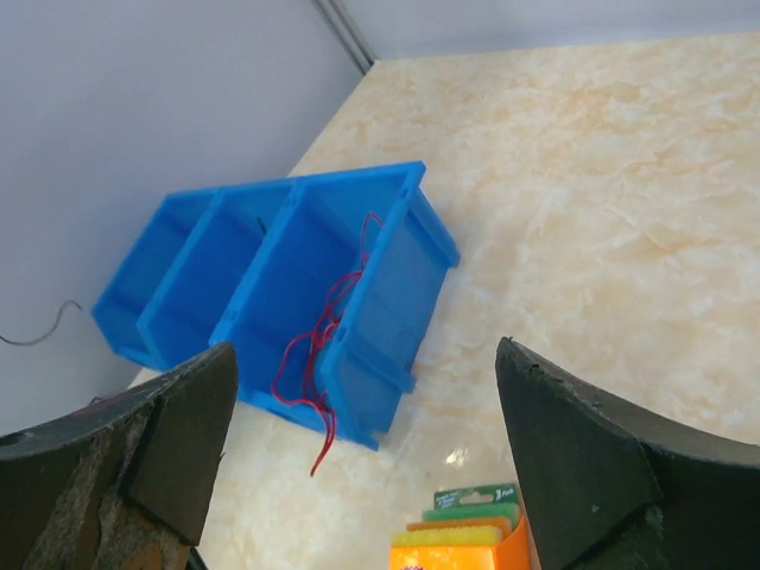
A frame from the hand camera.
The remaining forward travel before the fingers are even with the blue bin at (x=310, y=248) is 27.4 centimetres.
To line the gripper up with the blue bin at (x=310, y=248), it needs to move 7.0 centimetres left.
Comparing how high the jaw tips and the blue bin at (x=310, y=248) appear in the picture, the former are lower.
